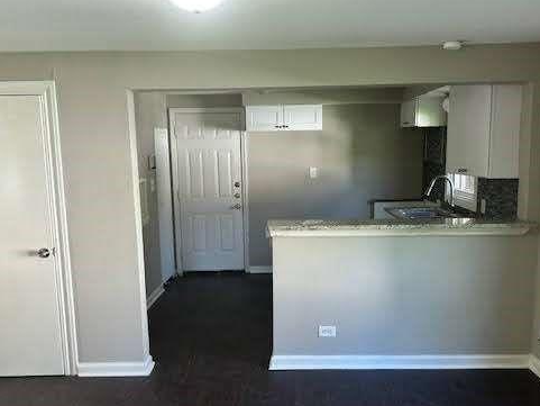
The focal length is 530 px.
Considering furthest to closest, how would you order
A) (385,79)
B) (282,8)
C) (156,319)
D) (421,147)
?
(421,147)
(156,319)
(385,79)
(282,8)

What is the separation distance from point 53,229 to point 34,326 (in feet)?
2.31

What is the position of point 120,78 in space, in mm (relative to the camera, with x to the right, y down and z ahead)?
(-969, -807, 3493)

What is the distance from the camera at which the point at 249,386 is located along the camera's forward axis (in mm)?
3479

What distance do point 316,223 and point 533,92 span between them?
1671 millimetres

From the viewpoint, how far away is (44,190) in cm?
355

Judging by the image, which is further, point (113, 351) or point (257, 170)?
point (257, 170)

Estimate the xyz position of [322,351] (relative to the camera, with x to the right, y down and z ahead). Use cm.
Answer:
(38, 107, 373)

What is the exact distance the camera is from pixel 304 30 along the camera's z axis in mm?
2904

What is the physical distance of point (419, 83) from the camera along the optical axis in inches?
137

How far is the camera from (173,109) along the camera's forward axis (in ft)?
20.7

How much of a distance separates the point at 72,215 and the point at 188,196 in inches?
115

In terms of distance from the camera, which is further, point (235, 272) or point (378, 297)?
point (235, 272)

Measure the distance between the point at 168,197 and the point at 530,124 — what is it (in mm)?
4168

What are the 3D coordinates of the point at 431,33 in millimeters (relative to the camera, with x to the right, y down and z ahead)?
(917, -959, 3004)

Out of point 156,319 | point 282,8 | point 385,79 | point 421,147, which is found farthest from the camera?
point 421,147

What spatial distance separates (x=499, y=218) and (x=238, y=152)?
11.2 ft

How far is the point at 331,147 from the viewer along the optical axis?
6.28m

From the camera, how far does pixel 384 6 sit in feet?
7.83

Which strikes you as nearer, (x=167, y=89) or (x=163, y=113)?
(x=167, y=89)

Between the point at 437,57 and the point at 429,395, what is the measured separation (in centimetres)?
217

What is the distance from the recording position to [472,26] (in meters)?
2.85

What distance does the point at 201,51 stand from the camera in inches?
136
